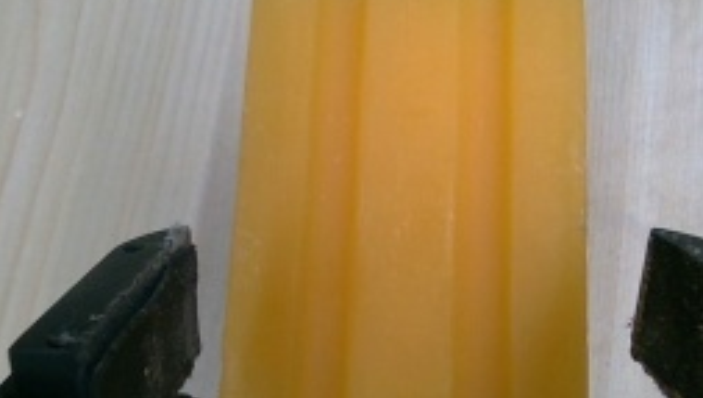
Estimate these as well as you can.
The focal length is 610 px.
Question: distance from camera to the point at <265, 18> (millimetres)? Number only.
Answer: 130

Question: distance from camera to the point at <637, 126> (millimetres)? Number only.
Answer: 205

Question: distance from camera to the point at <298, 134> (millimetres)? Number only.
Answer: 124

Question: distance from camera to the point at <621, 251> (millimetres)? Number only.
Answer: 197

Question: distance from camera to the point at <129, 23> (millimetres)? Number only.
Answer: 237

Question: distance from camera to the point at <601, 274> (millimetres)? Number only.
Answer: 196

